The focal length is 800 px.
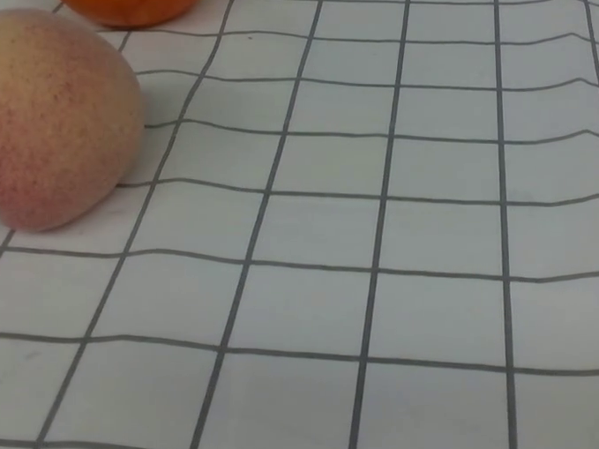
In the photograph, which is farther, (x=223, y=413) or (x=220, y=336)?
(x=220, y=336)

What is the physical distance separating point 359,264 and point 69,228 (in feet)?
0.378

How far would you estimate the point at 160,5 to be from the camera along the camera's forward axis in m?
0.408

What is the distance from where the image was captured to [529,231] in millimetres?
297

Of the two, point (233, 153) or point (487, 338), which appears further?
point (233, 153)

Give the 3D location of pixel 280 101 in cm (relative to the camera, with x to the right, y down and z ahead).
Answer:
(-0.9, -5.7, 37.1)

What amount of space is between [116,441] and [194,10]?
0.260 m

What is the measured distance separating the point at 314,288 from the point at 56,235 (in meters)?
0.105

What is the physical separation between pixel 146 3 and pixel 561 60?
0.674ft

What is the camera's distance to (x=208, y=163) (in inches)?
13.43

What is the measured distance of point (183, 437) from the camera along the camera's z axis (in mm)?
247

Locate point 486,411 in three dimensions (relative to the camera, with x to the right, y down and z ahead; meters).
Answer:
(0.057, 0.058, 0.244)

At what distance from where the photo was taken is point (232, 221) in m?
0.315

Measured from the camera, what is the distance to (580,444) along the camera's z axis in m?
0.232

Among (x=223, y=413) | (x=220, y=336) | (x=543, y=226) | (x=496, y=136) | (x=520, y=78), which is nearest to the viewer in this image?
(x=223, y=413)

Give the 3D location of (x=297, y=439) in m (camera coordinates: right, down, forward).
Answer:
(0.000, 0.065, 0.243)

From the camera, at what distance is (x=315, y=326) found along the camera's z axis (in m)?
0.273

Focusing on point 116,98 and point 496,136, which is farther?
point 496,136

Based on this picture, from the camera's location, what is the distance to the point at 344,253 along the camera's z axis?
297 mm

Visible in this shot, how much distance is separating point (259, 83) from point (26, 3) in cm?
15.4

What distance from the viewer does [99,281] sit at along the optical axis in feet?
0.977

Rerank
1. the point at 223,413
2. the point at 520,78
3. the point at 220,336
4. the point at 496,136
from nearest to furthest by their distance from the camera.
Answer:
1. the point at 223,413
2. the point at 220,336
3. the point at 496,136
4. the point at 520,78

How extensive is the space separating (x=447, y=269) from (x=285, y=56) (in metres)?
0.160
